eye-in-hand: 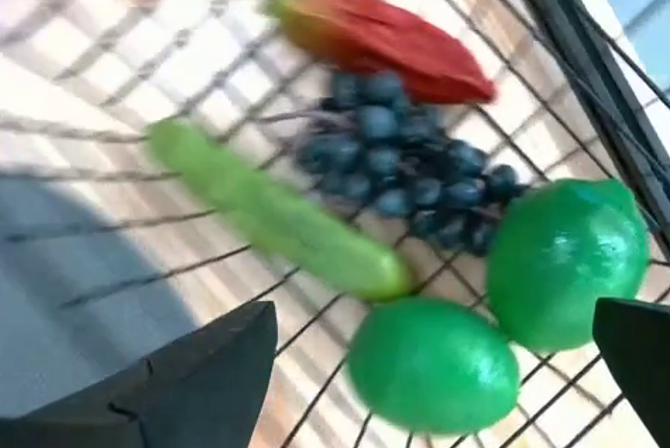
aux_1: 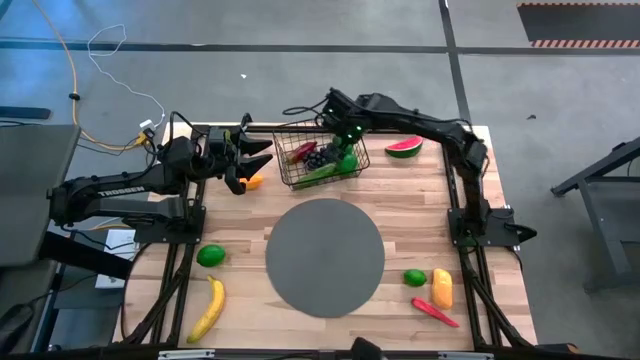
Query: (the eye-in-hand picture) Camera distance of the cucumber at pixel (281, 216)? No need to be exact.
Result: 23 cm, roughly.
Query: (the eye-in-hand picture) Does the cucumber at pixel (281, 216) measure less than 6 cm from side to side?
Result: Yes.
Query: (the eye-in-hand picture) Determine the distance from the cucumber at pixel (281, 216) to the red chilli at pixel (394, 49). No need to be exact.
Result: Best guess: 10 cm.
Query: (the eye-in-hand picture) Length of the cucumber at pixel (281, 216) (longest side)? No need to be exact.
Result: My estimate is 16 cm.
